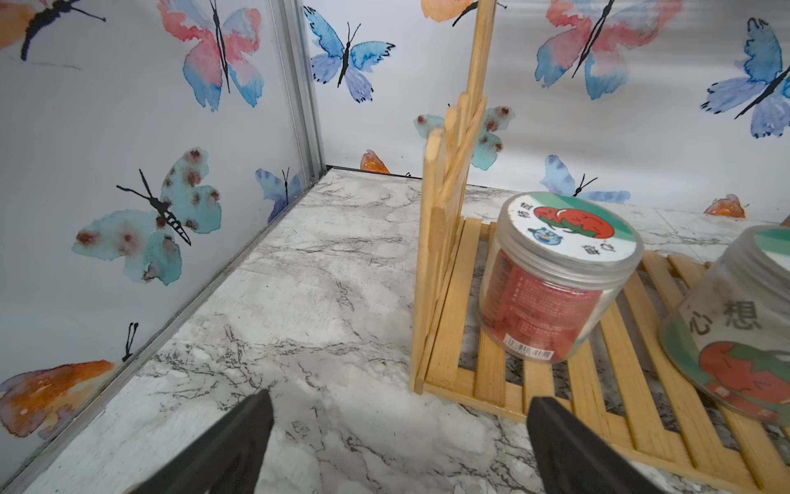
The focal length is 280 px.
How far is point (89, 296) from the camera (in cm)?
24.4
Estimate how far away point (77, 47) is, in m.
0.222
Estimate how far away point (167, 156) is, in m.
0.299
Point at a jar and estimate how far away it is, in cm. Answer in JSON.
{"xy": [566, 249], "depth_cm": 15.4}
